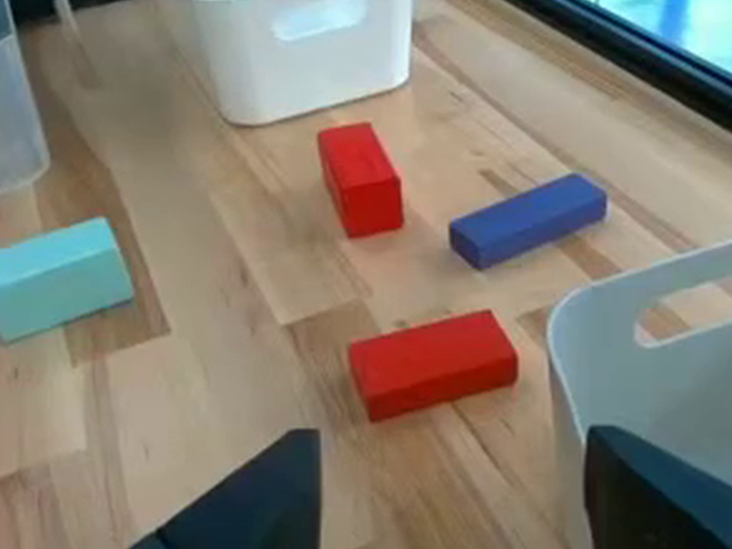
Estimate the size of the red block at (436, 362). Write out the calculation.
Actual size ≈ 6.1 cm
Edge pixels: (357, 383), (510, 344)
Size in the image = √((510 - 357)² + (383 - 344)²) = 158 px
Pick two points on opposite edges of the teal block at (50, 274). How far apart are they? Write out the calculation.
Actual size ≈ 3.9 cm
Edge pixels: (38, 235), (65, 319)
Size in the image = √((65 - 38)² + (319 - 235)²) = 88 px
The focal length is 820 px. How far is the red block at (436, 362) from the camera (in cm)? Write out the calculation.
Depth = focal length · actual size / size in the image = 820 · 6.1 / 158 = 31.7 cm
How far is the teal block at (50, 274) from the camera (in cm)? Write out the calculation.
Depth = focal length · actual size / size in the image = 820 · 3.9 / 88 = 36.3 cm
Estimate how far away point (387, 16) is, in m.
0.48
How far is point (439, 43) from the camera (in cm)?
57.1
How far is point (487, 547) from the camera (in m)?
0.27
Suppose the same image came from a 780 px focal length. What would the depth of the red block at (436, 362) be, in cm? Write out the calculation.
Depth = focal length · actual size / size in the image = 780 · 6.1 / 158 = 30.1 cm
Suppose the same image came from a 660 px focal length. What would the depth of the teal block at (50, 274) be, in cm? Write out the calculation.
Depth = focal length · actual size / size in the image = 660 · 3.9 / 88 = 29.2 cm
